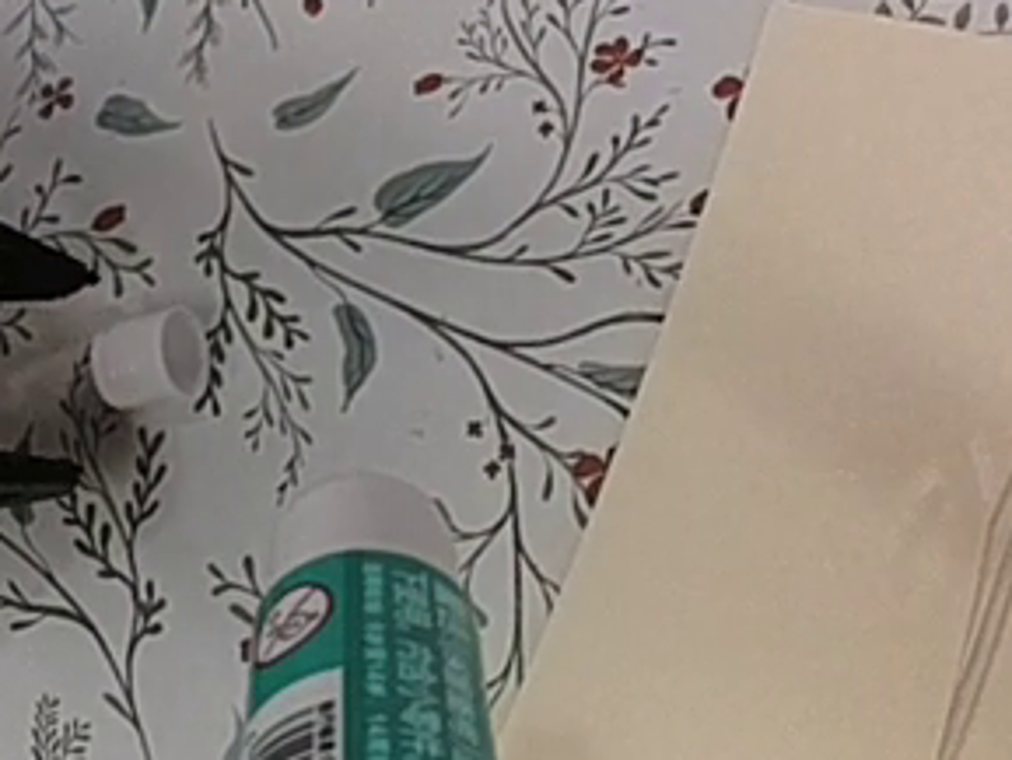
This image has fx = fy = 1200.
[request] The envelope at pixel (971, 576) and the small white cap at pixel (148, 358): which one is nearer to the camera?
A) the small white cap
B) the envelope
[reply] B) the envelope
